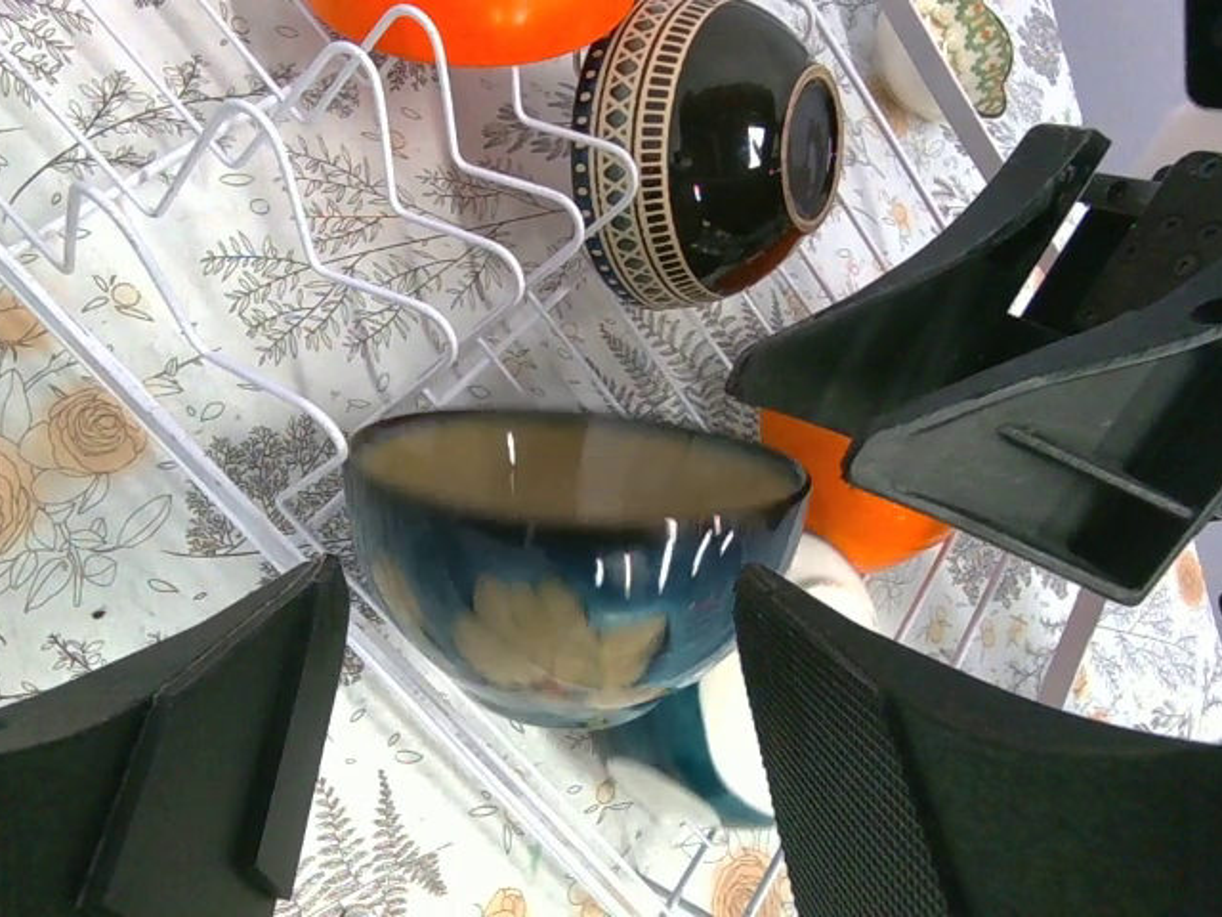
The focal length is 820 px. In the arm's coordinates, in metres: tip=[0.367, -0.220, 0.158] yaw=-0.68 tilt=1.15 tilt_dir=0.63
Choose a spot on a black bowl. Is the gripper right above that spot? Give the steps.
Black bowl: at (707, 94)
Going straight down, the gripper lands at: (505, 574)
Gap right in the image ≈ 0.081 m
Gap up in the image ≈ 0.151 m
Image right, in the arm's axes = (cos(yaw), sin(yaw)) = (cos(-0.68), sin(-0.68)) = (0.778, -0.629)
Image up, in the arm's axes = (-sin(yaw), cos(yaw)) = (0.629, 0.778)
Move = gap right × image right + gap up × image up = 0.081 × (0.778, -0.629) + 0.151 × (0.629, 0.778) = (0.158, 0.067) m
Goal = tip + move = (0.367, -0.220) + (0.158, 0.067) = (0.525, -0.153) m
Distance to move = √(0.158² + 0.067²) = 0.172 m
Lined up (within 0.02 m)? 0.172 ≥ 0.02, so no
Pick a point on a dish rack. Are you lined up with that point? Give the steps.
Dish rack: at (235, 138)
Going straight down, the gripper lands at: (505, 574)
Gap right in the image ≈ -0.038 m
Gap up in the image ≈ 0.155 m
Image right, in the arm's axes = (cos(yaw), sin(yaw)) = (cos(-0.68), sin(-0.68)) = (0.778, -0.629)
Image up, in the arm's axes = (-sin(yaw), cos(yaw)) = (0.629, 0.778)
Move = gap right × image right + gap up × image up = -0.038 × (0.778, -0.629) + 0.155 × (0.629, 0.778) = (0.068, 0.144) m
Goal = tip + move = (0.367, -0.220) + (0.068, 0.144) = (0.435, -0.076) m
Distance to move = √(0.068² + 0.144²) = 0.159 m
Lined up (within 0.02 m)? 0.159 ≥ 0.02, so no
